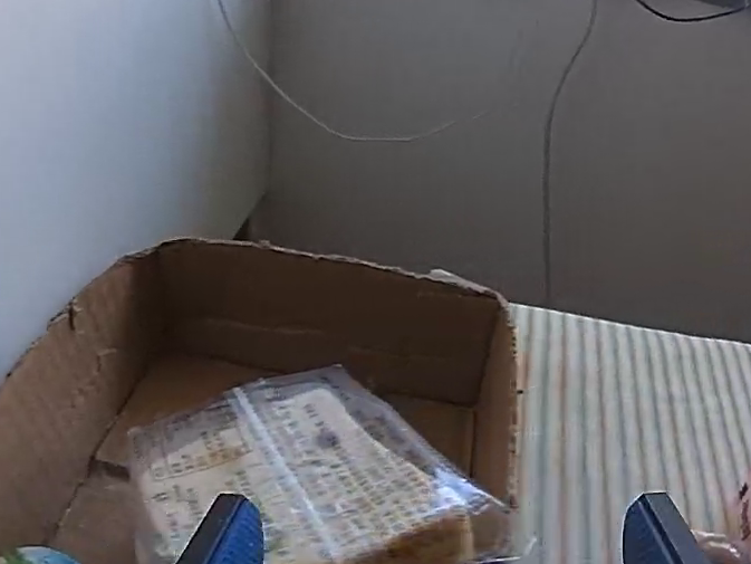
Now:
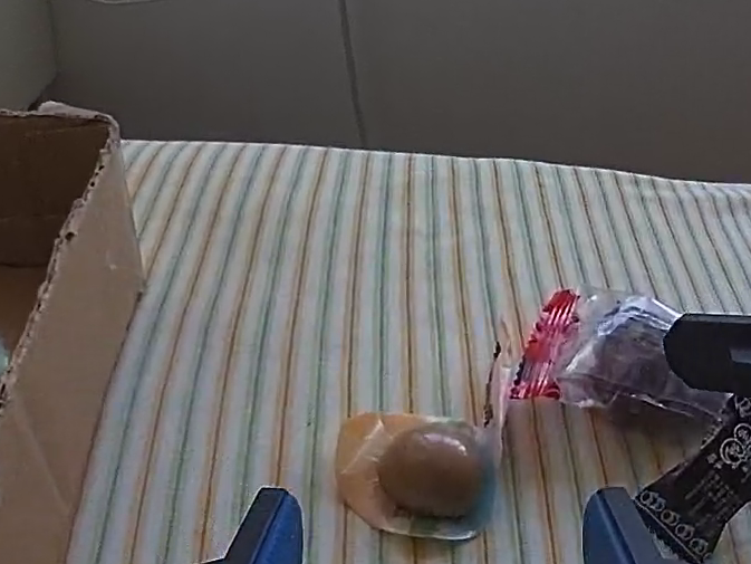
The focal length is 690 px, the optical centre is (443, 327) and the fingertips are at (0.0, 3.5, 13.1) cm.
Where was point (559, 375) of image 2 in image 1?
out of view
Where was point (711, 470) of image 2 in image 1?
out of view
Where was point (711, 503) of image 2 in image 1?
out of view
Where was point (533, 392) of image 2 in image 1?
out of view
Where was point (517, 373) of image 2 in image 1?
out of view
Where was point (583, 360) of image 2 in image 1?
out of view
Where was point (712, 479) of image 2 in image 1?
out of view
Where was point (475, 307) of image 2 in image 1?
[723, 456]
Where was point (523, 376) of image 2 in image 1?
out of view
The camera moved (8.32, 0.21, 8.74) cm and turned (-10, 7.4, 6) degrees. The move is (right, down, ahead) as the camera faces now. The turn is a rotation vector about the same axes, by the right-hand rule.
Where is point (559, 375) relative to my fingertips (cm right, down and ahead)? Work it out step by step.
In image 1: out of view, so can't triangulate
Depth ≈ 19.3 cm
Right of the camera = (x - centre x) × depth / focal length = (559 - 443) × 19.3 / 690 = 3.2 cm
Down from the camera = (y - centre y) × depth / focal length = (375 - 327) × 19.3 / 690 = 1.3 cm
Offset = (right, down, depth) - fingertips = (3.2, 1.3, 19.3) - (0.0, 3.5, 13.1) = (3.2, -2.2, 6.2) cm
Is that point where the fingertips would close? no
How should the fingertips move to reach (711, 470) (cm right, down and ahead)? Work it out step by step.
In image 1: out of view, so can't triangulate
Depth ≈ 18.0 cm
Right of the camera ≈ 7.5 cm
Down from the camera ≈ 4.0 cm
Offset = (right, down, depth) - fingertips = (7.5, 4.0, 18.0) - (0.0, 3.5, 13.1) = (7.5, 0.5, 4.9) cm
Is that point where the fingertips would close? no
